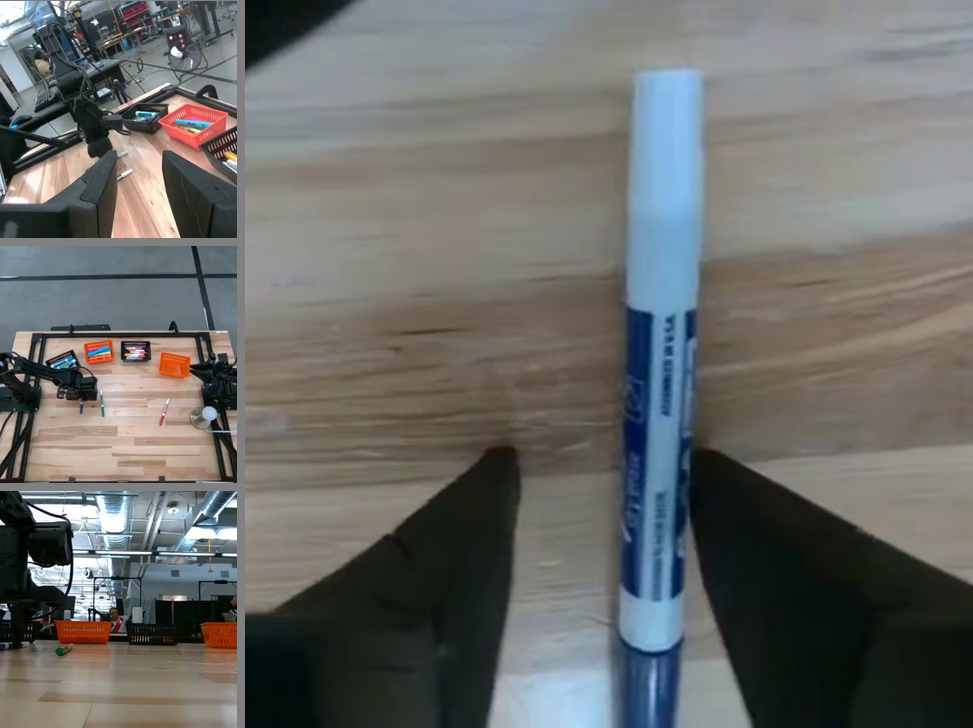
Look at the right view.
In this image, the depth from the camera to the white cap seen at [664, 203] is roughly 8.5 centimetres.
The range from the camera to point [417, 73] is 8.0 centimetres.
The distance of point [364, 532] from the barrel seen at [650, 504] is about 4.7 centimetres.
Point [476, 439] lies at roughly 10.0 centimetres from the camera.
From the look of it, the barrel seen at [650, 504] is 9.9 centimetres from the camera.
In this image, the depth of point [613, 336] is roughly 9.7 centimetres.
